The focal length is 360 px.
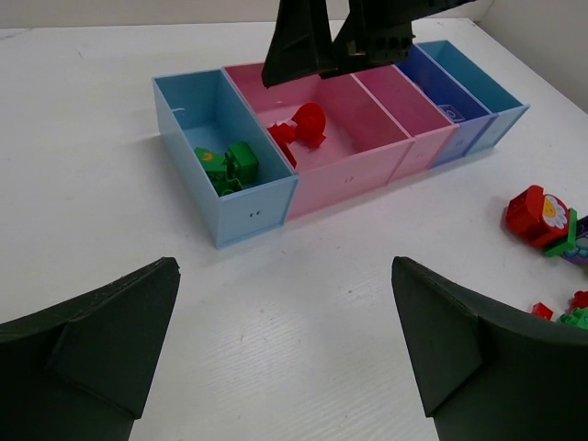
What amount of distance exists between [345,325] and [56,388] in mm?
268

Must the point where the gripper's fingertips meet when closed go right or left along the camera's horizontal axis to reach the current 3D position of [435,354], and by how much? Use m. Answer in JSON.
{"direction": "right", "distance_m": 0.046}

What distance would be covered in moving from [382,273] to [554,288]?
207 mm

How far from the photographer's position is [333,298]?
1.095 ft

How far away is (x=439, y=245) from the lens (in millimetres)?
399

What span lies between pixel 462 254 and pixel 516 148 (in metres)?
0.260

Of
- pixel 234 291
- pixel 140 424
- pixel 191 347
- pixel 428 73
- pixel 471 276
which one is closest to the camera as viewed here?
pixel 140 424

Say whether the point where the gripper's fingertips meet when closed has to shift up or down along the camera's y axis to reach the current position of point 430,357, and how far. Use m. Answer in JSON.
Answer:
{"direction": "down", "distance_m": 0.024}

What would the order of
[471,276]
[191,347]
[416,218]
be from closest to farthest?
[191,347], [471,276], [416,218]

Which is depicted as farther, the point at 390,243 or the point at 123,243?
the point at 390,243

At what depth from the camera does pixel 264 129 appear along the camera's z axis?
341mm

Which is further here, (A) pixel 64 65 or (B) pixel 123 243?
(A) pixel 64 65

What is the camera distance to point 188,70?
48.4cm

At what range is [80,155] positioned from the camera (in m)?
0.364

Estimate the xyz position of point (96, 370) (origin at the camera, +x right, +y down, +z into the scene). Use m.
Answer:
(-0.051, 0.037, 0.092)

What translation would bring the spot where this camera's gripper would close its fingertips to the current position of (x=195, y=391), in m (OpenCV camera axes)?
(-0.069, 0.107, 0.115)

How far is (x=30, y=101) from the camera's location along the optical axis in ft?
1.287

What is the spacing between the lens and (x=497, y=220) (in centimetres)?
44.4

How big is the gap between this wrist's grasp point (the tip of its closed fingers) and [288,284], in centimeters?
18.6

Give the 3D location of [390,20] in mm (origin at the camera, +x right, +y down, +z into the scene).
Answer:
(65, -142, 248)

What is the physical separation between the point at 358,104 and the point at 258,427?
1.159 ft

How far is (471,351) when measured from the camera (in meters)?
0.082

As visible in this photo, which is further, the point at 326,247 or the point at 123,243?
the point at 326,247

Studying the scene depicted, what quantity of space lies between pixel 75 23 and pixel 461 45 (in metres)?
0.683

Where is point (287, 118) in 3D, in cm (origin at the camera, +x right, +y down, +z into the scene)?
(-1.2, -13.9, 46.3)

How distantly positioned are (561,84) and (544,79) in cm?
3.7

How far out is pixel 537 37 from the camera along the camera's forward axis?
0.745 meters
